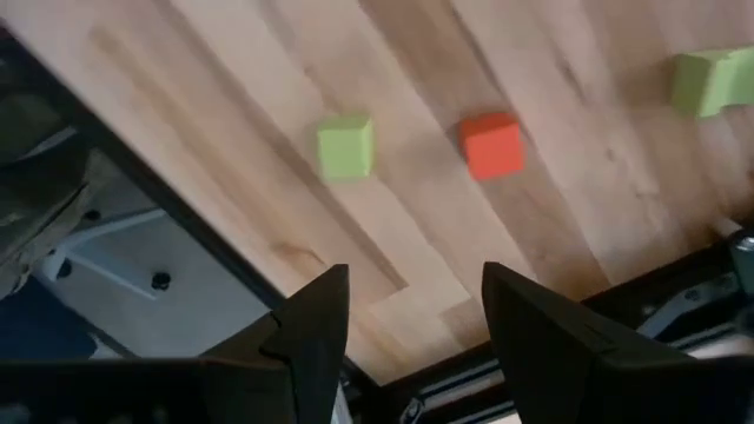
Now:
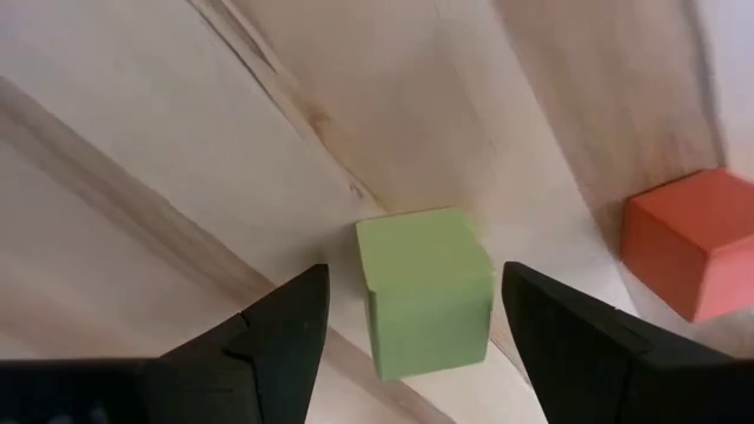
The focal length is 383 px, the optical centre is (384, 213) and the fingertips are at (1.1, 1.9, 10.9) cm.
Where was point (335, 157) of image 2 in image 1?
[316, 86]
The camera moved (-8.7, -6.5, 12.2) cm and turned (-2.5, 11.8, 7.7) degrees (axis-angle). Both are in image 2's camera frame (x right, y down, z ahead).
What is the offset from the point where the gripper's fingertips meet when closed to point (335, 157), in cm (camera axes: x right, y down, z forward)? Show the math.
Same point in image 1: (316, 86)
Lens distortion: small
With the camera's turn undone = (316, 86) rotated by (2.5, -11.8, -7.7) degrees = (209, 75)
Shift in x = 209 - 335 = -126 px
Pixels from centre = 209 - 384 = -175 px
Depth = (focal length * move right - pixels from centre * move ahead) / shift = (383 * (-8.7) - (-175) * 12.2) / (-126) = (-3332.1 - (-2135)) / (-126) = -1197.1 / (-126) = 9.5 cm
Right of the camera = (x - centre x) * depth / focal length = (335 - 384) * 9.5 / 383 = -1.2 cm
Down from the camera = (y - centre y) * depth / focal length = (157 - 213) * 9.5 / 383 = -1.4 cm
Offset = (right, down, depth) - fingertips = (-1.2, -1.4, 9.5) - (1.1, 1.9, 10.9) = (-2.3, -3.3, -1.4) cm
Between the fingers? no
